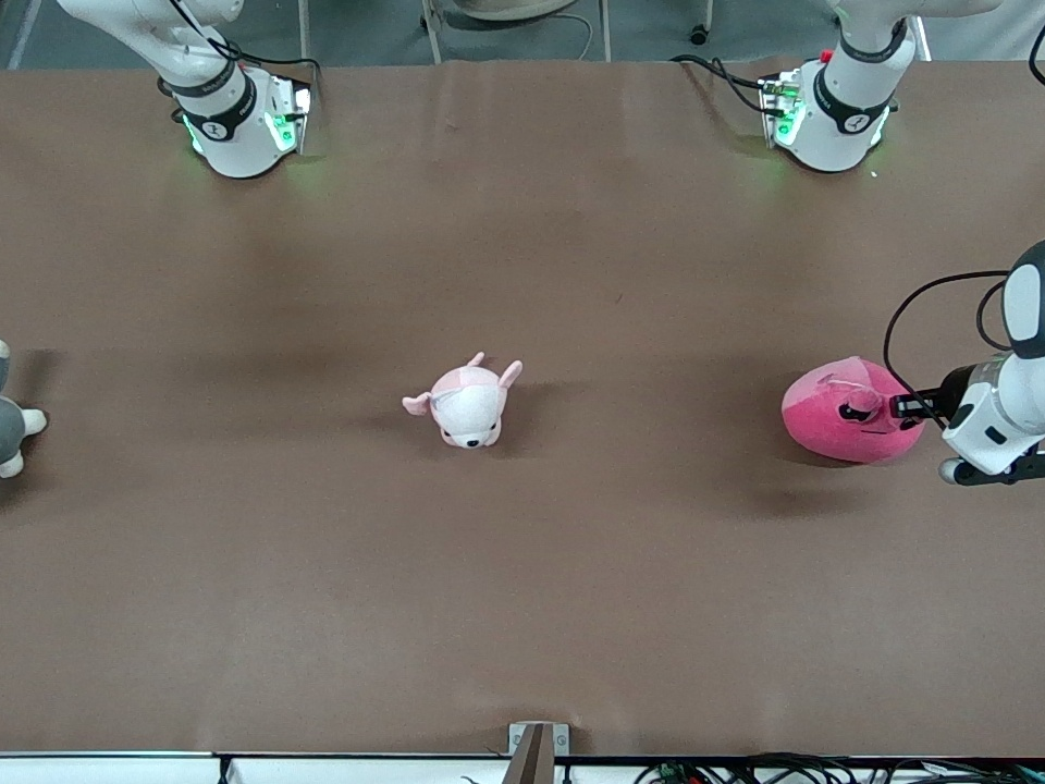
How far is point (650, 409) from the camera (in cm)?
112.5
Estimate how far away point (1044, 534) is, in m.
1.04
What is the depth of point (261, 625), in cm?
102.4
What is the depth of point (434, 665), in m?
1.00
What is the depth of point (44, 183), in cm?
130.2
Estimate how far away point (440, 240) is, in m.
1.24
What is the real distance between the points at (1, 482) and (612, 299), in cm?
99.5
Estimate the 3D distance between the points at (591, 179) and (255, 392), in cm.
67.9
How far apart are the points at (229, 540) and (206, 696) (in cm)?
21.3
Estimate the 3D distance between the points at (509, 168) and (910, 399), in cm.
77.5
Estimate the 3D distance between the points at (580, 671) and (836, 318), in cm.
69.2
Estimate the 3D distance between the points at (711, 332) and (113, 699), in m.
1.03
